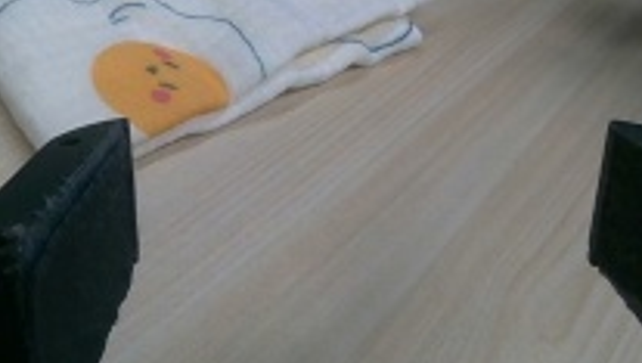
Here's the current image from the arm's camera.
range to the spot at pixel (184, 314): 156mm
camera depth of the spot at pixel (507, 4): 289mm
measured distance the spot at pixel (280, 255) to the spot at pixel (507, 4): 175mm
estimated depth of the spot at pixel (451, 286): 186mm
